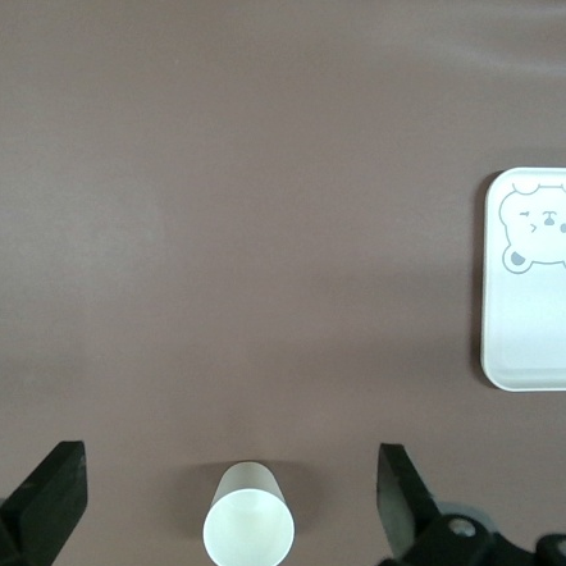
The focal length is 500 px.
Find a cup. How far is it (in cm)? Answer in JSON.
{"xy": [249, 533], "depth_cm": 42.9}
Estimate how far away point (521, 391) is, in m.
0.493
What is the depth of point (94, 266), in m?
0.485
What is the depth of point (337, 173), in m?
0.487
